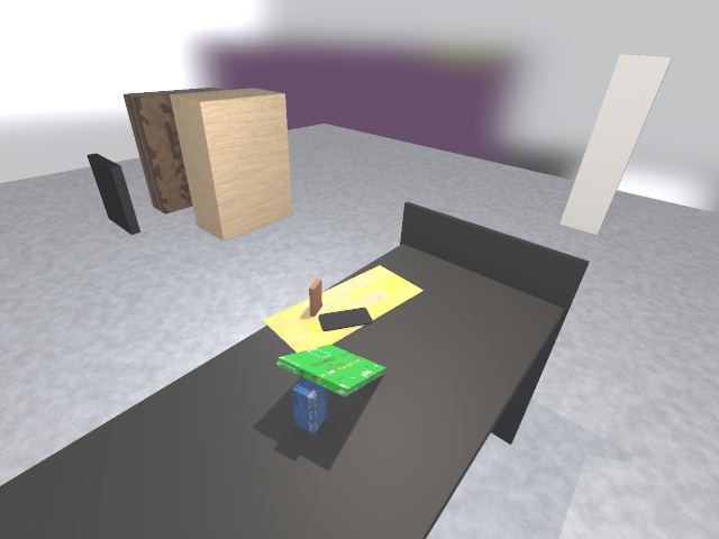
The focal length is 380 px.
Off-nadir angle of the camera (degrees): 58
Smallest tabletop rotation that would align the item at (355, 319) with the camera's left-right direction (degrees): 17
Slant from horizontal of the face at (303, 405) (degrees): 90
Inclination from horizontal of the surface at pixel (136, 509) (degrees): 0
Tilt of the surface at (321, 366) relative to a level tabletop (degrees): 32
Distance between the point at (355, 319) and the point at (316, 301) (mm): 125
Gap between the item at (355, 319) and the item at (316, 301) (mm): 10
